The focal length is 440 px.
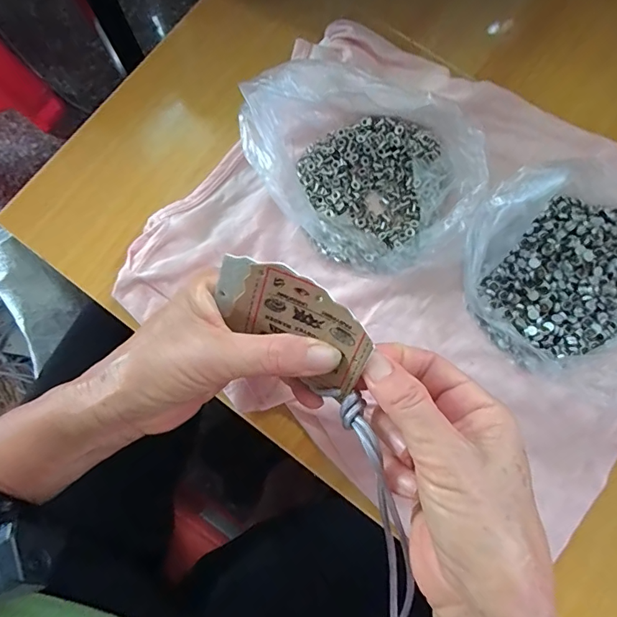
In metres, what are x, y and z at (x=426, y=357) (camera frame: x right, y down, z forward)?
(0.062, 0.025, 0.230)

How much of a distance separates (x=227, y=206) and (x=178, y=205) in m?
0.033

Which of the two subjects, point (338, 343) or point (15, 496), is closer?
point (338, 343)

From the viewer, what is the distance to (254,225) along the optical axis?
0.989 ft

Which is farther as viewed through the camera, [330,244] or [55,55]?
[55,55]

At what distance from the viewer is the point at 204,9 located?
34.2cm

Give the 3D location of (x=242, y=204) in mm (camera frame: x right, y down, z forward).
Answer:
(-46, -73, 308)

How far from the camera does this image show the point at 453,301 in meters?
0.293

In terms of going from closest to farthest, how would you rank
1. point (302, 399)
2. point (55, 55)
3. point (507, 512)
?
point (507, 512)
point (302, 399)
point (55, 55)

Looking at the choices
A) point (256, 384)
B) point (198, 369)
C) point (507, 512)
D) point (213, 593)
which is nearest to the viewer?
point (507, 512)

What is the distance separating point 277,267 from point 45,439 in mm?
146

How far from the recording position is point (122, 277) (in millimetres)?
284

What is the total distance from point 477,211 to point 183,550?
39.4cm

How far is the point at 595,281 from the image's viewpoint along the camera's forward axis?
283mm

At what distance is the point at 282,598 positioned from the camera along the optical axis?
0.373m

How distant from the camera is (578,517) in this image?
26.9cm

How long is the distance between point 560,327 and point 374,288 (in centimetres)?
12.1

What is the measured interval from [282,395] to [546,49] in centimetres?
32.3

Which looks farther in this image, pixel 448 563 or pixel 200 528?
pixel 200 528

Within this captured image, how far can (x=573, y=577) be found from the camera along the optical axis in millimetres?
262

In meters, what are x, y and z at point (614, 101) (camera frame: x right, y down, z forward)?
(0.227, -0.154, 0.326)

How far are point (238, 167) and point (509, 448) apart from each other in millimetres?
246

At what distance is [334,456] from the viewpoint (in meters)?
0.277
